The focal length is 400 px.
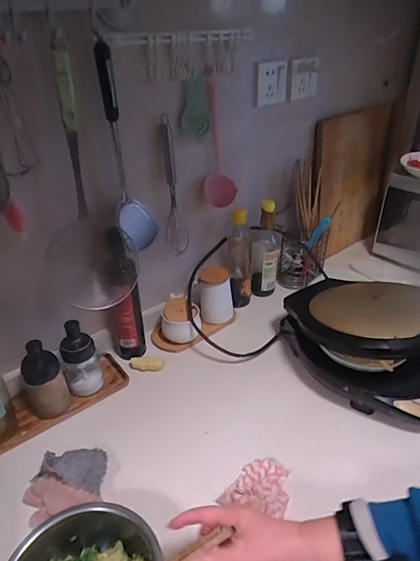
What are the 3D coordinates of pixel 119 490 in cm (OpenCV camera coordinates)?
(-13.5, 31.5, 59.4)

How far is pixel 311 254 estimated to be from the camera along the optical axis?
977mm

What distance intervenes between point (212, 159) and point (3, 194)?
40.5 centimetres

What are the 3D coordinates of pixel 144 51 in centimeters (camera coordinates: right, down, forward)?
(-10.6, -36.9, 63.7)

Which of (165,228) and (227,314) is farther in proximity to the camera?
(227,314)

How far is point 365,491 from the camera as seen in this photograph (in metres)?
0.605

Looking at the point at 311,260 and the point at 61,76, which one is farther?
the point at 311,260

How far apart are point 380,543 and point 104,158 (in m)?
0.626

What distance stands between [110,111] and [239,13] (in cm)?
48.6

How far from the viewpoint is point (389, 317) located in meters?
0.723

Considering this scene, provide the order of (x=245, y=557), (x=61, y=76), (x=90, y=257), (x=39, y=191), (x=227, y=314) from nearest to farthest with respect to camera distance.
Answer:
(x=245, y=557), (x=61, y=76), (x=39, y=191), (x=90, y=257), (x=227, y=314)

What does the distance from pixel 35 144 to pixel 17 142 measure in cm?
2.6

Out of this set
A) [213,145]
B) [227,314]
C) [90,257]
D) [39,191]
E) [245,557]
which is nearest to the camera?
[245,557]

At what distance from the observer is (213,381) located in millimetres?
780

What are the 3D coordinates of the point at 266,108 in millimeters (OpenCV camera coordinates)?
(121, -367, 842)

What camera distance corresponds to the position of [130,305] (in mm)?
767

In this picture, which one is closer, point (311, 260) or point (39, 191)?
point (39, 191)

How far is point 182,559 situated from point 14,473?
34.2 centimetres

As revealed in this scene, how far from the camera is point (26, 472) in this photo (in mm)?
620

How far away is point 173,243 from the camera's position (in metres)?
0.837

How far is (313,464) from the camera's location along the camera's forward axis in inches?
25.02

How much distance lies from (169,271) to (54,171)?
1.176 feet

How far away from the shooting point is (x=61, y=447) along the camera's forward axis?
2.133 ft
